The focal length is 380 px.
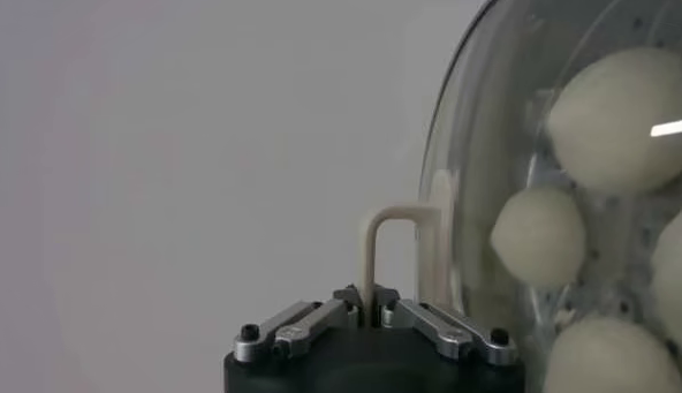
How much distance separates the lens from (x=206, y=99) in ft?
1.73

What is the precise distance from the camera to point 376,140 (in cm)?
51.7

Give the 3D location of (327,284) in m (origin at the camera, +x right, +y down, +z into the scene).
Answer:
(-0.018, 0.119, 0.514)

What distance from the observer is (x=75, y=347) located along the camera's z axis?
52.5cm

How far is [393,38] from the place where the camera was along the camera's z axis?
19.11 inches

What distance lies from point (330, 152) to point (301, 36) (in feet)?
0.51

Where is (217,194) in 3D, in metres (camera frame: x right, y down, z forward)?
(-0.169, -0.003, 0.521)

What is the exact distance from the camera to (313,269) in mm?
513

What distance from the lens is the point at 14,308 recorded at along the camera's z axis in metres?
0.53

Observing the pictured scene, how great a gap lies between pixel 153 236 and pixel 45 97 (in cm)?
24.4

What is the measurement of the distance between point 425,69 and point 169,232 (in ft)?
1.34

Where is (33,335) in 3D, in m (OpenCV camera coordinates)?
(-0.425, 0.193, 0.528)

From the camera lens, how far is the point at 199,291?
20.29 inches

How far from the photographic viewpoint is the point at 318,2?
1.570 ft

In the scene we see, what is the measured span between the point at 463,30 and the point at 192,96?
37.2 centimetres

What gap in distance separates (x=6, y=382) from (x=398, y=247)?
0.58 m

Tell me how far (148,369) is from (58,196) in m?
0.27

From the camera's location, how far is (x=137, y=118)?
52.7 cm
